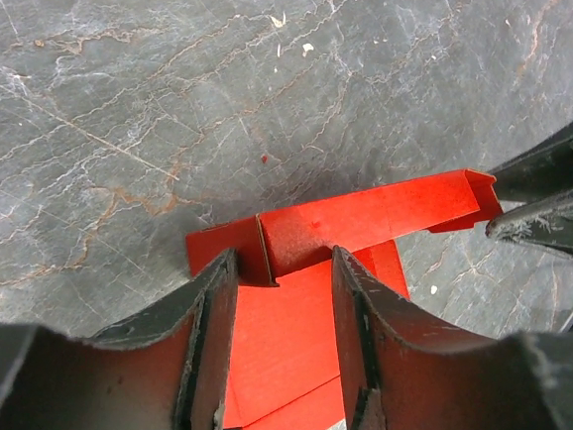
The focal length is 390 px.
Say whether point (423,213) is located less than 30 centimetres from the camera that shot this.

yep

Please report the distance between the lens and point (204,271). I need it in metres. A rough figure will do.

Point (204,271) sits about 0.12 metres away.

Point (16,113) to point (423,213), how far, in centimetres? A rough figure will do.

About 18 centimetres, straight-line.

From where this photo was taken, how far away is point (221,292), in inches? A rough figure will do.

4 inches, roughly.

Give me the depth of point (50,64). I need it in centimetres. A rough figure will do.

Somewhere near 17 centimetres.

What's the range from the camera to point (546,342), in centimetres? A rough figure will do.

The camera is 3 centimetres from point (546,342).

